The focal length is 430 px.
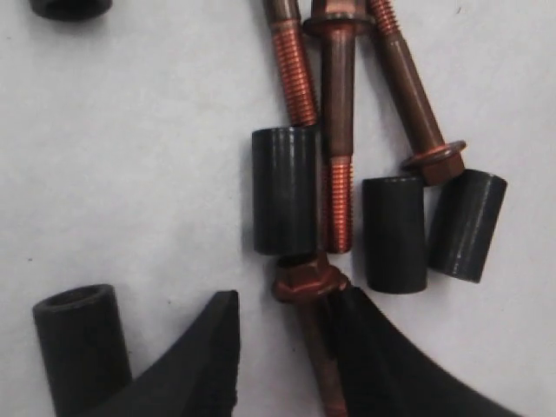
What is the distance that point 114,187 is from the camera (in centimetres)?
11.3

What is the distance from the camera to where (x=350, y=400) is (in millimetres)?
86

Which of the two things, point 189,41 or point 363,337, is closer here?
point 363,337

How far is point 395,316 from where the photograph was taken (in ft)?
0.468

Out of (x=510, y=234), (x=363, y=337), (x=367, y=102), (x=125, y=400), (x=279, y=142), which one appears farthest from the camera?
(x=510, y=234)

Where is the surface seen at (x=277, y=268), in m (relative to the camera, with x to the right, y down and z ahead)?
(-0.001, 0.022, 0.120)

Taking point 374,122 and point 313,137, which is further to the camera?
point 374,122

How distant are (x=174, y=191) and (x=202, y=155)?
1.3cm

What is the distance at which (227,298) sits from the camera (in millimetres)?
110

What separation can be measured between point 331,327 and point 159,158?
0.063 metres

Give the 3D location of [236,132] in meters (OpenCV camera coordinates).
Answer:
(-0.013, -0.017, 0.123)

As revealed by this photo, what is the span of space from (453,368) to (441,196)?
0.062 metres

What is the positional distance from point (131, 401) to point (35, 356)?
0.054 meters

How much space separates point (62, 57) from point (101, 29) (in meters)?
0.012

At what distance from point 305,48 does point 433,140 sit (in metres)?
0.048

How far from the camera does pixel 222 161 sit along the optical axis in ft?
0.400

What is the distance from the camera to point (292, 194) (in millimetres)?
112

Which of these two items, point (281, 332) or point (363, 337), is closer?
point (363, 337)

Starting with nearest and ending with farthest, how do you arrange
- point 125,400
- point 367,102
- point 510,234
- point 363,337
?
point 125,400 < point 363,337 < point 367,102 < point 510,234

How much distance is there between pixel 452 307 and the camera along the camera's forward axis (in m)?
0.150

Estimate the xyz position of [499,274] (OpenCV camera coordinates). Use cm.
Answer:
(8.0, 3.1, 15.7)

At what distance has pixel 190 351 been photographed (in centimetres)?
8.5

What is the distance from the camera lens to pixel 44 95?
107mm
